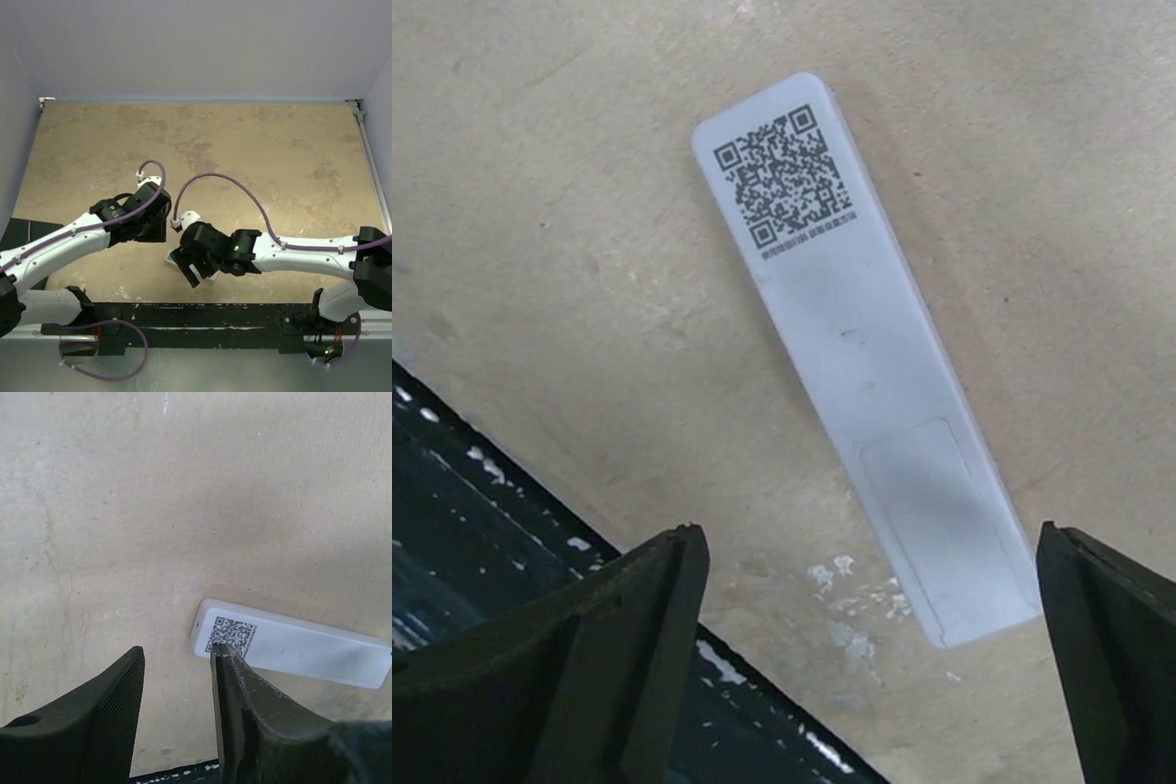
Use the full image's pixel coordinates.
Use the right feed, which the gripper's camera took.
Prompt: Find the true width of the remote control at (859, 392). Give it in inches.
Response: I'd estimate 1.4 in.

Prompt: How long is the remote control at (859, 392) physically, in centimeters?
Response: My estimate is 14.8 cm.

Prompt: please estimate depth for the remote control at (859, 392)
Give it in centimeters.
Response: It's roughly 17.7 cm from the lens.

